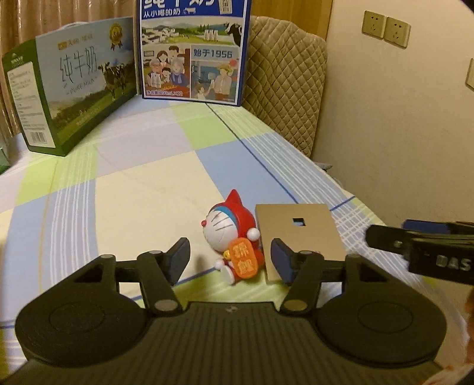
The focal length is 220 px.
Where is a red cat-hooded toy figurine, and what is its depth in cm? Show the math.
Location: (231, 232)
Edges: (220, 203), (247, 278)
Size in pixels = sqrt((247 - 220)^2 + (278 - 203)^2) = 80 px
Real size: about 6.5 cm
Depth = focal length * real size / size in pixels = 220 * 6.5 / 80 = 17.9 cm
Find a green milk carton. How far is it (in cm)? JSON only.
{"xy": [68, 76], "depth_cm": 24.2}
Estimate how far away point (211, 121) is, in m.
0.38
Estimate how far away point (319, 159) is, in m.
0.88
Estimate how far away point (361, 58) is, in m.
0.55
